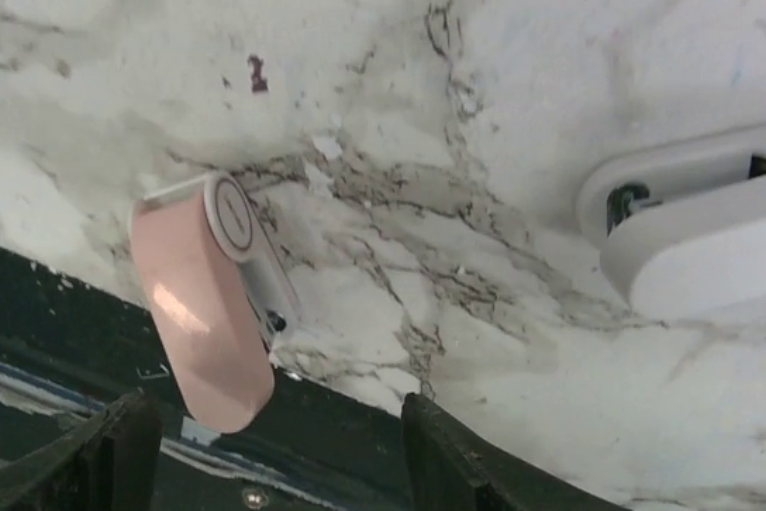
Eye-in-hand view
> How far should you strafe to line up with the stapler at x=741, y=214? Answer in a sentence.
The TCP must translate sideways to align with the stapler at x=741, y=214, by 3.9 inches right.
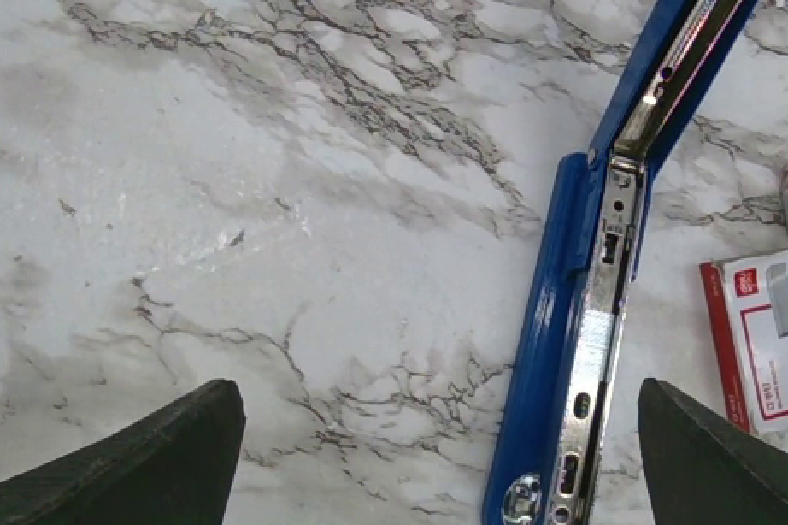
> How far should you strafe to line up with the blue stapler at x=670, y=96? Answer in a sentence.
The TCP must translate sideways to align with the blue stapler at x=670, y=96, by 2.9 inches right.
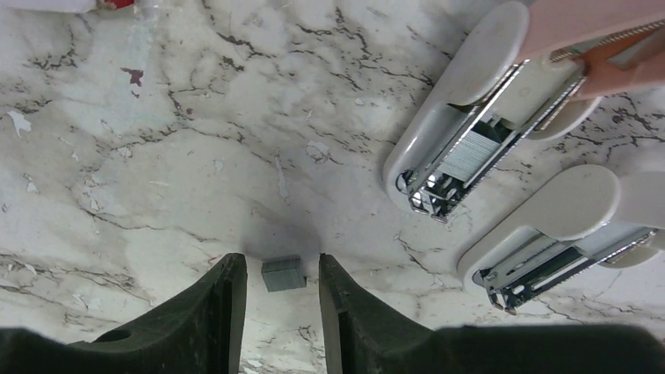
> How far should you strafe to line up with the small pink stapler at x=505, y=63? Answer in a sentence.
The TCP must translate sideways to align with the small pink stapler at x=505, y=63, by 2.0 inches right.
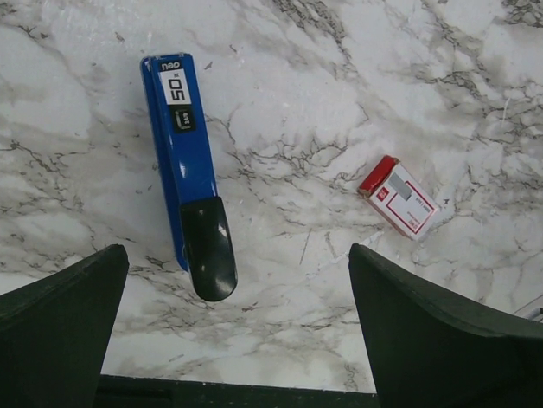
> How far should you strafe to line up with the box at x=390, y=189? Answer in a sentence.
The TCP must translate sideways to align with the box at x=390, y=189, by 4.5 inches right.
